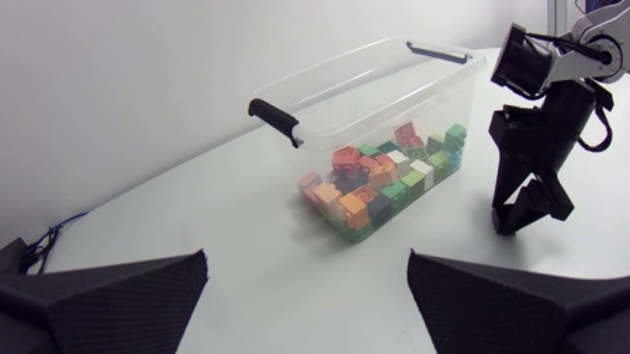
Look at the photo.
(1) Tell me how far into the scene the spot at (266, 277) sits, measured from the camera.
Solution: 0.386 metres
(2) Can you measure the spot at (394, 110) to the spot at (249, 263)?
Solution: 0.270 metres
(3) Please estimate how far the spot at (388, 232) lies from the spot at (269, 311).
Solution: 0.179 metres
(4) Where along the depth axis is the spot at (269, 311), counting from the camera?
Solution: 0.345 metres
